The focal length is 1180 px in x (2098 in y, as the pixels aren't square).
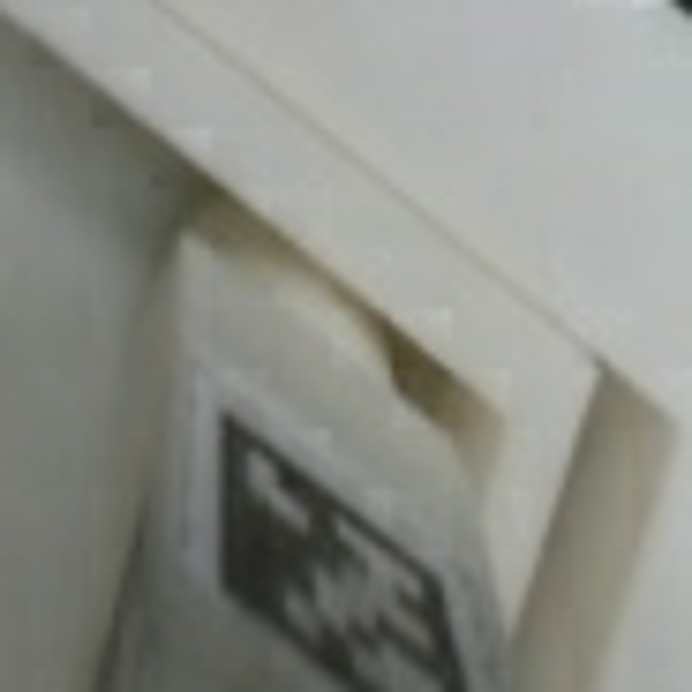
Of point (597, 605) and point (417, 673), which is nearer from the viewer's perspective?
point (417, 673)

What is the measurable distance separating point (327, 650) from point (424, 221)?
1.63 inches

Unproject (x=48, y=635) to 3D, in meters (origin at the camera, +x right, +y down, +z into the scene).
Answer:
(-0.038, 0.021, 0.151)

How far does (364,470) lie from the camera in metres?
0.10

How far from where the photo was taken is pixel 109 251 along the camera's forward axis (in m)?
0.14

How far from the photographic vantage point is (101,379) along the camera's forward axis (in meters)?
0.15

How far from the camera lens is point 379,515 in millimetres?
100

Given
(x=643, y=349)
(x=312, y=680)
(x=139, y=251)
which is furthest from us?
(x=139, y=251)

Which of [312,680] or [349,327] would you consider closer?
[312,680]

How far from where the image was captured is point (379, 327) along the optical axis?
12.8 centimetres

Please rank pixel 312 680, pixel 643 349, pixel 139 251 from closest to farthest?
1. pixel 312 680
2. pixel 643 349
3. pixel 139 251

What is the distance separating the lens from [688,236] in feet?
0.39

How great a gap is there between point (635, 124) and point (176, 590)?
60 millimetres

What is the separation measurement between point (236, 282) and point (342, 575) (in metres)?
0.04

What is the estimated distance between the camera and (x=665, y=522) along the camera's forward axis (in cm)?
12.3

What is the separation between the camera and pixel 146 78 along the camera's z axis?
11.3cm

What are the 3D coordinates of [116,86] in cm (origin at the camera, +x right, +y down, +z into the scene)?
(-2.2, -1.4, 11.3)

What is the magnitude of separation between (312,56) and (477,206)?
1.8cm

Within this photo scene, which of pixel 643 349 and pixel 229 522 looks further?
pixel 643 349

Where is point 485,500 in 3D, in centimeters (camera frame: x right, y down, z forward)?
(1.4, 0.9, 12.2)

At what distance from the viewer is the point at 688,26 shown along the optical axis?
115 millimetres

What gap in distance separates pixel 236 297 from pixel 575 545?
1.45 inches
